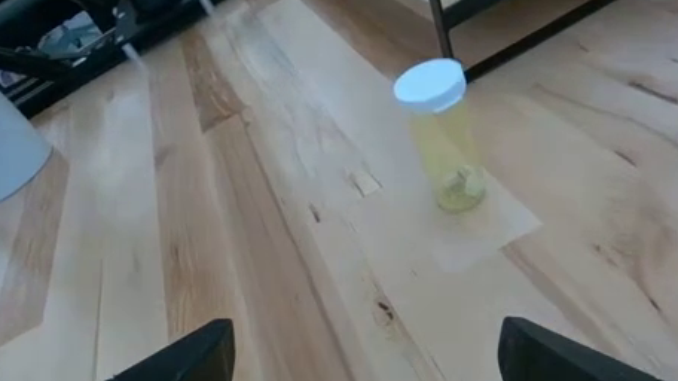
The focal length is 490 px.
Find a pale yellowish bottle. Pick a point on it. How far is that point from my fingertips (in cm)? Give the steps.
Where the fingertips would meet: at (366, 336), depth ≈ 10.9 cm
Pale yellowish bottle: at (431, 84), depth ≈ 17.9 cm
Ahead = object depth − fingertip depth = 17.9 − 10.9 = 7.0 cm
Right of the fingertips ≈ 3.1 cm
Down from the fingertips ≈ -8.1 cm
Total distance = √(ahead² + right² + down²) = √(7.0² + 3.1² + (-8.1)²) = 11.1 cm
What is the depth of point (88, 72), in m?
0.587
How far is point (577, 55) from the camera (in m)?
0.254
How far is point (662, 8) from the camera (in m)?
0.250
